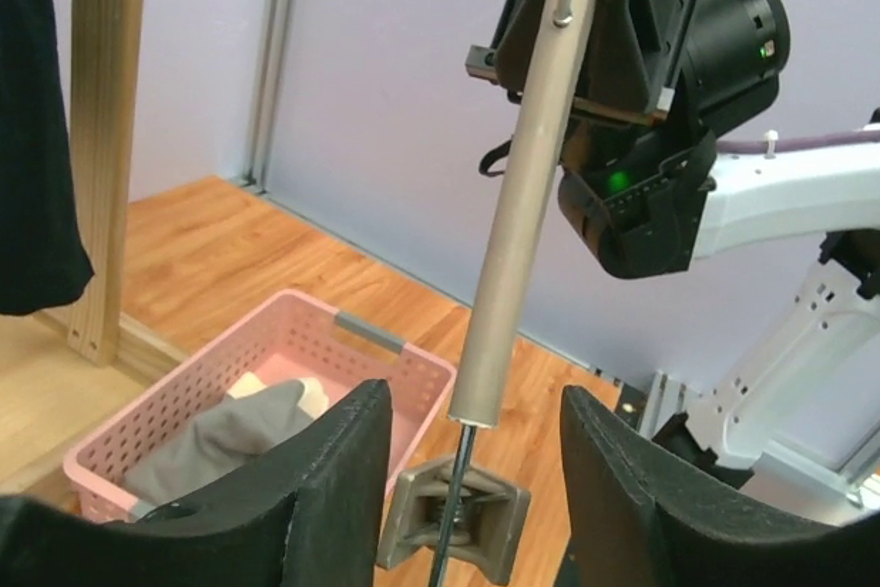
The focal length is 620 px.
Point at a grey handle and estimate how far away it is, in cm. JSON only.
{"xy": [351, 322], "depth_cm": 64.6}
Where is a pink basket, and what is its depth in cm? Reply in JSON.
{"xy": [282, 345], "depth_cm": 68.3}
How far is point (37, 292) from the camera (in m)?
0.289
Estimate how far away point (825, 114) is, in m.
0.695
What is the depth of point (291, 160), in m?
1.010
